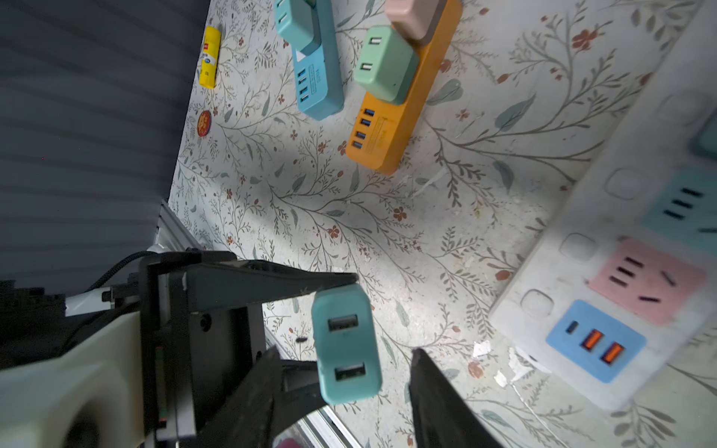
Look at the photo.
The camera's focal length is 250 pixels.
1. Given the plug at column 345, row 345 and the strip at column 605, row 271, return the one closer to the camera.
The plug.
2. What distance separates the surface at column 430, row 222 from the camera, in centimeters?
~24.1 centimeters.
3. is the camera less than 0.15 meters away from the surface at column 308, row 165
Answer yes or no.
No.
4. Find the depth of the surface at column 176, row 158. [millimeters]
~618 millimeters.
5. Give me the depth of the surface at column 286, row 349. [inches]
~13.9 inches.
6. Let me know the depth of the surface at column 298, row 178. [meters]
~0.349 meters.
